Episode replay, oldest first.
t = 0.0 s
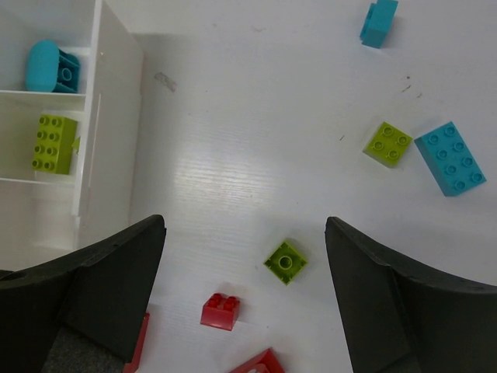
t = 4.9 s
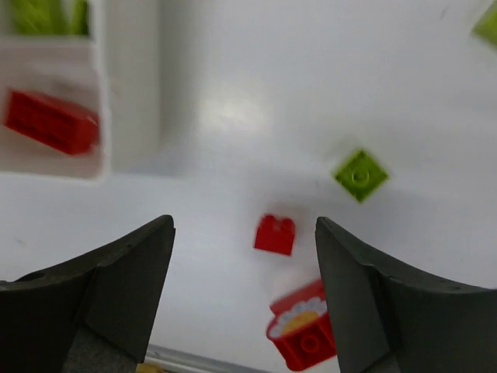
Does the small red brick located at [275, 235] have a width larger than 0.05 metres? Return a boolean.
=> false
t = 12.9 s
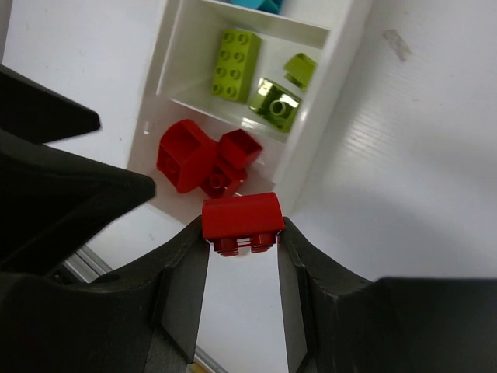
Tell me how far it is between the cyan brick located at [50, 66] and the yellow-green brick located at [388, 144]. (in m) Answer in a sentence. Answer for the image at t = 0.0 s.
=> The vector from the cyan brick located at [50, 66] to the yellow-green brick located at [388, 144] has a length of 0.360 metres.
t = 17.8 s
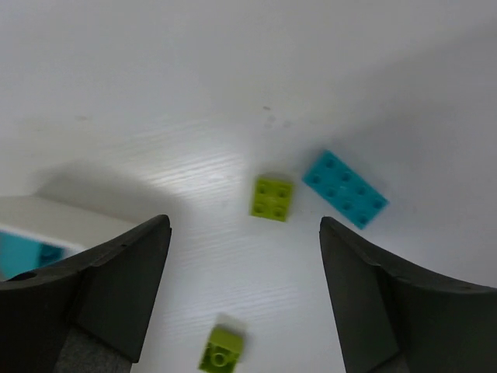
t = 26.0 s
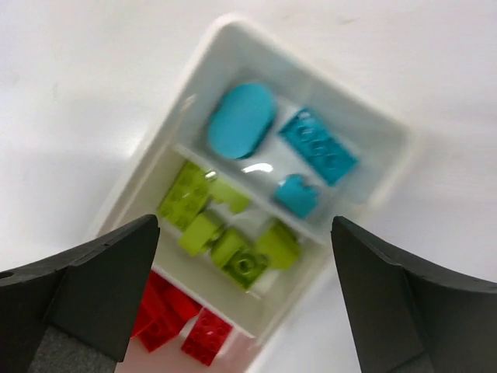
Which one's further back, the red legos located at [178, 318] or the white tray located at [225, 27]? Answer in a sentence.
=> Out of the red legos located at [178, 318] and the white tray located at [225, 27], the one further from the camera is the red legos.
